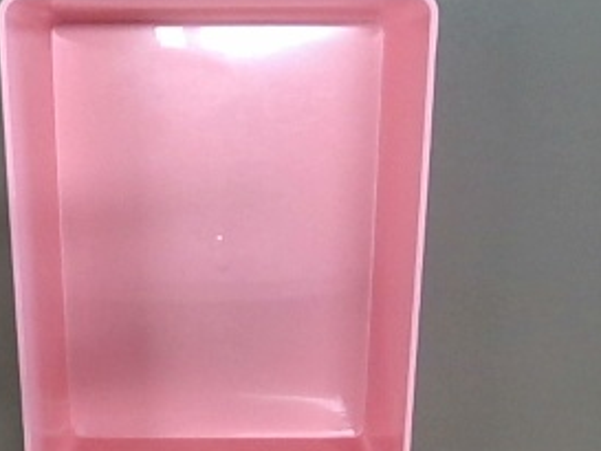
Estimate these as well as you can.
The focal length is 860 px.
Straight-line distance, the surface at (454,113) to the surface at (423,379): 190 mm.
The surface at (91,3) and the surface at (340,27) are 168 mm apart.
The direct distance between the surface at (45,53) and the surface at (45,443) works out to 256 mm.
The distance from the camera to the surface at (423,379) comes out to 627 mm.
